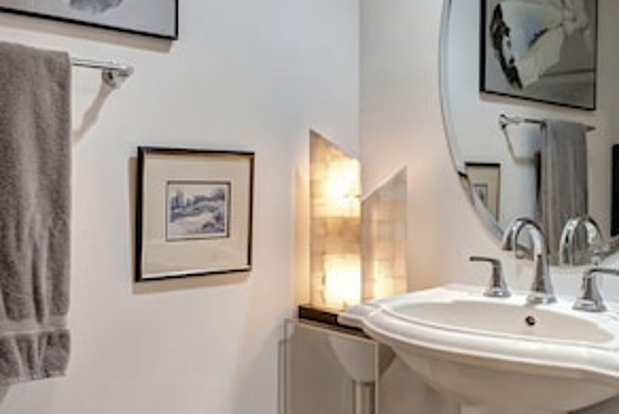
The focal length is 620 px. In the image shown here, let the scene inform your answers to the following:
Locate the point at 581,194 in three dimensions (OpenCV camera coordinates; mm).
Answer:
(613, -30, 1569)

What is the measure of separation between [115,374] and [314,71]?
1033 millimetres

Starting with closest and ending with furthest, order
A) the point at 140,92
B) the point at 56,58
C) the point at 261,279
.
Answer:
the point at 56,58 → the point at 140,92 → the point at 261,279

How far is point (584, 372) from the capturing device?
3.58 ft

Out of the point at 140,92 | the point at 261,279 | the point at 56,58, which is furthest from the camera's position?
the point at 261,279

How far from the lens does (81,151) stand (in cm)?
134

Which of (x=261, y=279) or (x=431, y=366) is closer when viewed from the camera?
(x=431, y=366)

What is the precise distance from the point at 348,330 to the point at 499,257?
1.40ft

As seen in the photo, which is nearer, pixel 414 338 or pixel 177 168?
pixel 414 338

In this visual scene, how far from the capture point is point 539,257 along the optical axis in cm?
155

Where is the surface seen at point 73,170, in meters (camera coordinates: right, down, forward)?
(-0.54, -0.08, 1.32)

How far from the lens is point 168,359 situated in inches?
60.0

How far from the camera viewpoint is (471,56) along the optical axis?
1746 mm

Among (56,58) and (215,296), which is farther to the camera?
(215,296)

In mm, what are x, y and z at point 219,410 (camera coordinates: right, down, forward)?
(-250, 546, 1645)

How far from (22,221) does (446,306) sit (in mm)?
987

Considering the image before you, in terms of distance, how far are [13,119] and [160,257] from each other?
0.51m

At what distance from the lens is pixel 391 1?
1.91 m

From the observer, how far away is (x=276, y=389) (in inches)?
70.7

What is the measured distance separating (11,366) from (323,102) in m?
1.16

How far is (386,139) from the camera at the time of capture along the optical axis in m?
1.93

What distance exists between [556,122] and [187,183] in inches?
35.8

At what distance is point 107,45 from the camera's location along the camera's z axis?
4.53 feet
